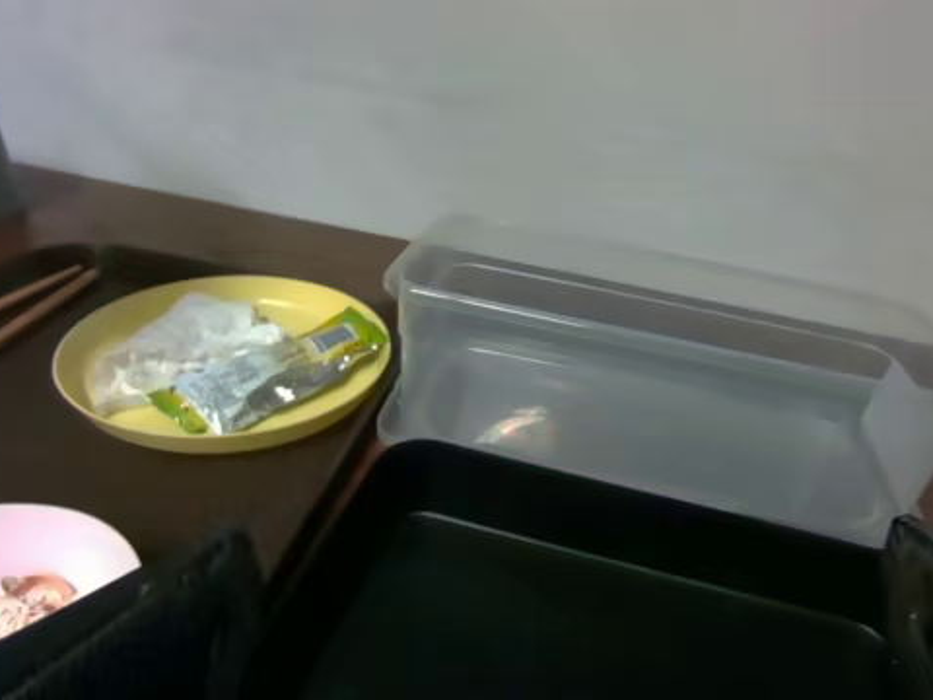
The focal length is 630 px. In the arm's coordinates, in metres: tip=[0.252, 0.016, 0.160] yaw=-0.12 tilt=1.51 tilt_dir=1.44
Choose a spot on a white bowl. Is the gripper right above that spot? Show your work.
White bowl: pixel (20, 564)
Spot straight below the gripper: below the picture
Gap right in the picture ≈ -0.183 m
Gap up in the picture ≈ 0.097 m
Picture right, in the arm's axes = (cos(yaw), sin(yaw)) = (cos(-0.12), sin(-0.12)) = (0.993, -0.120)
Picture up, in the arm's axes = (-sin(yaw), cos(yaw)) = (0.120, 0.993)
Move = gap right * picture right + gap up * picture up = -0.183 * (0.993, -0.120) + 0.097 * (0.120, 0.993) = (-0.170, 0.118) m
New position = tip + move = (0.252, 0.016) + (-0.170, 0.118) = (0.082, 0.134) m
Distance to move = sqrt((-0.170)^2 + 0.118^2) = 0.207 m
Lined up (within 0.02 m)? 0.207 >= 0.02, so no
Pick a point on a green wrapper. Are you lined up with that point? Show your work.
Green wrapper: pixel (267, 380)
Spot straight below the gripper: below the picture
Gap right in the picture ≈ -0.148 m
Gap up in the picture ≈ 0.233 m
Picture right, in the arm's axes = (cos(yaw), sin(yaw)) = (cos(-0.12), sin(-0.12)) = (0.993, -0.120)
Picture up, in the arm's axes = (-sin(yaw), cos(yaw)) = (0.120, 0.993)
Move = gap right * picture right + gap up * picture up = -0.148 * (0.993, -0.120) + 0.233 * (0.120, 0.993) = (-0.119, 0.249) m
New position = tip + move = (0.252, 0.016) + (-0.119, 0.249) = (0.133, 0.265) m
Distance to move = sqrt((-0.119)^2 + 0.249^2) = 0.276 m
Lined up (within 0.02 m)? 0.276 >= 0.02, so no
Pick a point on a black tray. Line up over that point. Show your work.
Black tray: pixel (582, 582)
Spot straight below the gripper: below the picture
Gap right in the picture ≈ 0.034 m
Gap up in the picture ≈ 0.145 m
Picture right, in the arm's axes = (cos(yaw), sin(yaw)) = (cos(-0.12), sin(-0.12)) = (0.993, -0.120)
Picture up, in the arm's axes = (-sin(yaw), cos(yaw)) = (0.120, 0.993)
Move = gap right * picture right + gap up * picture up = 0.034 * (0.993, -0.120) + 0.145 * (0.120, 0.993) = (0.051, 0.140) m
New position = tip + move = (0.252, 0.016) + (0.051, 0.140) = (0.303, 0.156) m
Distance to move = sqrt(0.051^2 + 0.140^2) = 0.149 m
Lined up before the move (within 0.02 m)? 0.149 >= 0.02, so no
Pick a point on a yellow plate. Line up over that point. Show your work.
Yellow plate: pixel (115, 407)
Spot straight below the gripper: below the picture
Gap right in the picture ≈ -0.220 m
Gap up in the picture ≈ 0.210 m
Picture right, in the arm's axes = (cos(yaw), sin(yaw)) = (cos(-0.12), sin(-0.12)) = (0.993, -0.120)
Picture up, in the arm's axes = (-sin(yaw), cos(yaw)) = (0.120, 0.993)
Move = gap right * picture right + gap up * picture up = -0.220 * (0.993, -0.120) + 0.210 * (0.120, 0.993) = (-0.193, 0.235) m
New position = tip + move = (0.252, 0.016) + (-0.193, 0.235) = (0.059, 0.251) m
Distance to move = sqrt((-0.193)^2 + 0.235^2) = 0.304 m
Lined up before the move (within 0.02 m)? 0.304 >= 0.02, so no
